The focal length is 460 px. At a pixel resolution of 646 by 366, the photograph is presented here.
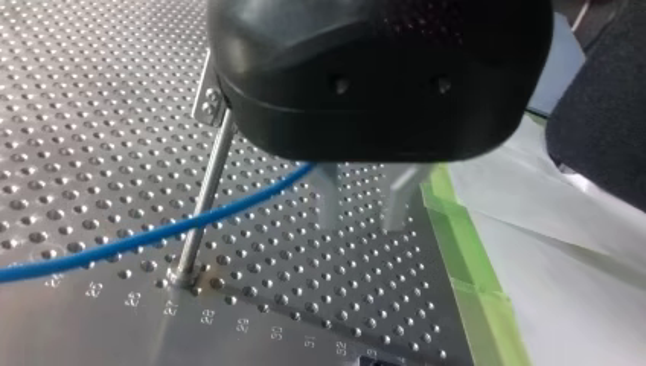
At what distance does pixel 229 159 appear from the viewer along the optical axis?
1.255 feet

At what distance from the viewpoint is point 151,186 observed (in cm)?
32.1

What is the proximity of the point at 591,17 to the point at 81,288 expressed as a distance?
52.50 inches

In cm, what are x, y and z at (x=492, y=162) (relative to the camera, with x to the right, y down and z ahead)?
(22.2, -4.7, 62.7)

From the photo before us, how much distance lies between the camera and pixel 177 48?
20.14 inches

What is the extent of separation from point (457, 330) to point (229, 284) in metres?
0.162

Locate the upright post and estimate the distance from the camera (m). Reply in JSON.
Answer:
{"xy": [204, 200], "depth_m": 0.237}

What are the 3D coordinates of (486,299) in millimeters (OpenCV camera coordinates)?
(124, 80, 364)

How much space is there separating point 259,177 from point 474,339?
0.202 meters

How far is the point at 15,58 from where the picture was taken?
381mm

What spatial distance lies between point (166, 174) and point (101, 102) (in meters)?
0.097

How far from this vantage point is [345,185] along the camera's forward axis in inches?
16.51

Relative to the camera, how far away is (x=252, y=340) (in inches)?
10.03

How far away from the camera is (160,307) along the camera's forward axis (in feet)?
0.820

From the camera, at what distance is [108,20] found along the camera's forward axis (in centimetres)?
50.1

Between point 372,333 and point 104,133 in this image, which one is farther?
point 104,133

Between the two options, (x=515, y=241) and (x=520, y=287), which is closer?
(x=520, y=287)

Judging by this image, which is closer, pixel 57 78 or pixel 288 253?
pixel 288 253
